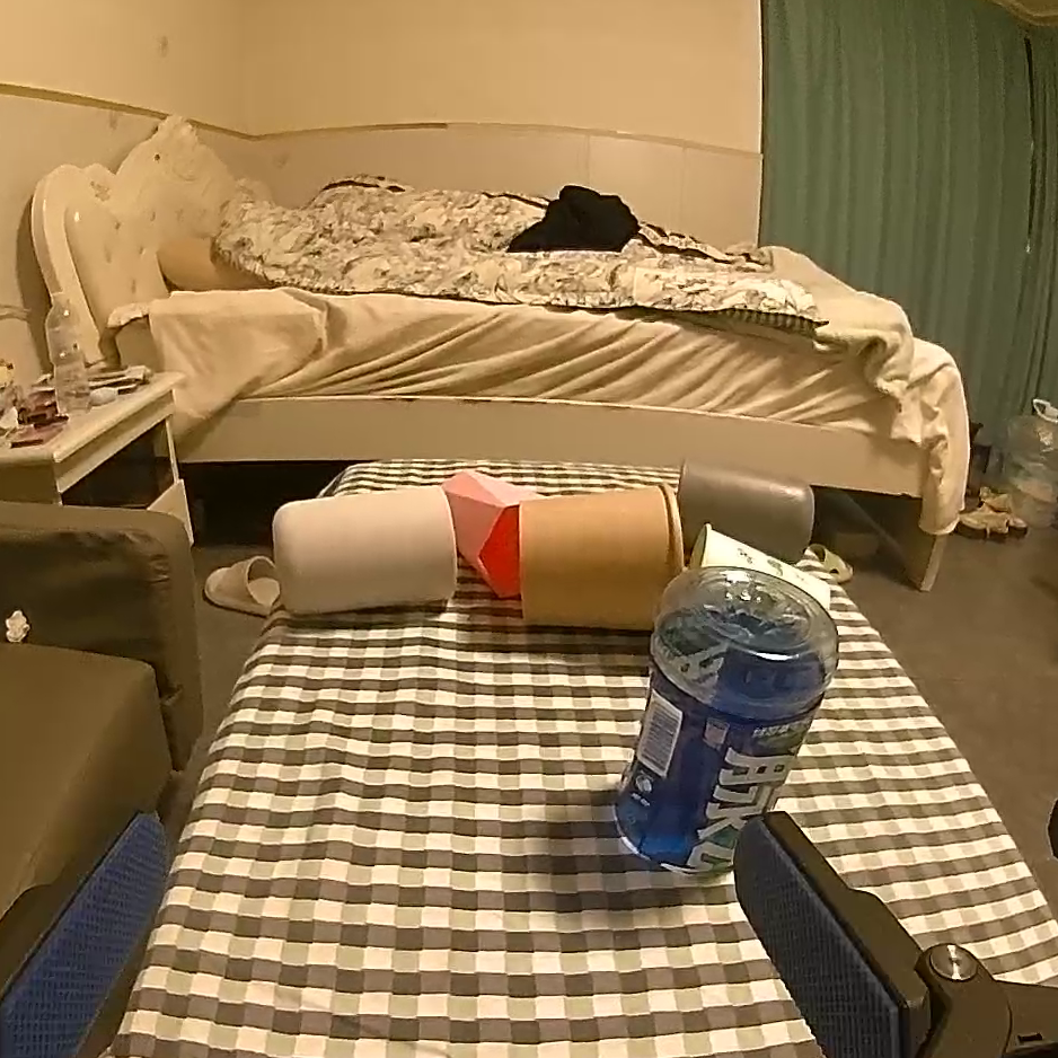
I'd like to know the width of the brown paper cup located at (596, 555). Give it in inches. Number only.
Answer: 3
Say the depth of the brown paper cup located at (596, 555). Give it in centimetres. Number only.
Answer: 36
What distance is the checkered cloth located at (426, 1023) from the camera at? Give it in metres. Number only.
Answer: 0.21
